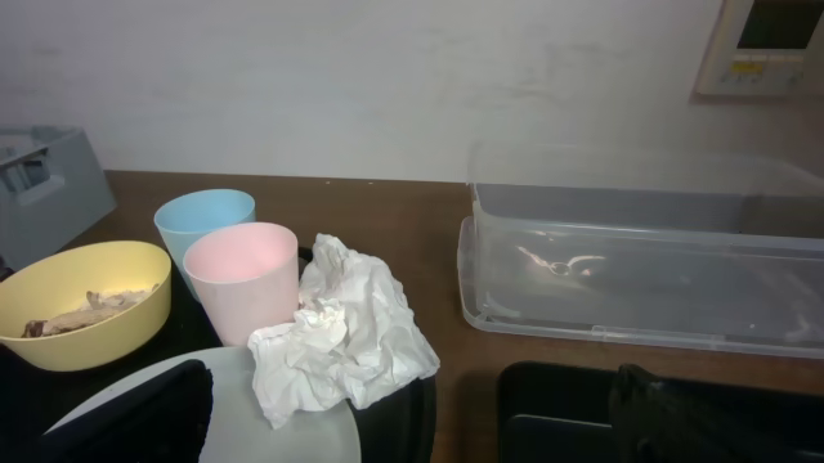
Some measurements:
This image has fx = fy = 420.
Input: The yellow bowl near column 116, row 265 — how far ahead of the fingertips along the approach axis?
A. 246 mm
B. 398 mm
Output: A
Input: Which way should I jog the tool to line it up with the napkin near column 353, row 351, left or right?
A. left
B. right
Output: A
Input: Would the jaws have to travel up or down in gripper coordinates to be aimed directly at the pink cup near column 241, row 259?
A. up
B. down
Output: B
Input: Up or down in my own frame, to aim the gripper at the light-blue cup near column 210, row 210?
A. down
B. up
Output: A
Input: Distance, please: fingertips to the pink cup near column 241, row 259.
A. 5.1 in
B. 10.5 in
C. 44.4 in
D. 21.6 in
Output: B
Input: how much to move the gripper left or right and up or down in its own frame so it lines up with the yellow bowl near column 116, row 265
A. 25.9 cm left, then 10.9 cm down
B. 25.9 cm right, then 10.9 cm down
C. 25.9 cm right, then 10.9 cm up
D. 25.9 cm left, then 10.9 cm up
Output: A
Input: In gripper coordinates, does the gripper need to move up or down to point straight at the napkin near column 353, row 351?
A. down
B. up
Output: A
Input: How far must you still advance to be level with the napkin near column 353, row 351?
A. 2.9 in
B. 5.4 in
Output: B
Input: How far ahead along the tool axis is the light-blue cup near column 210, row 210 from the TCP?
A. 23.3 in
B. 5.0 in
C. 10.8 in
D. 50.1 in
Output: C
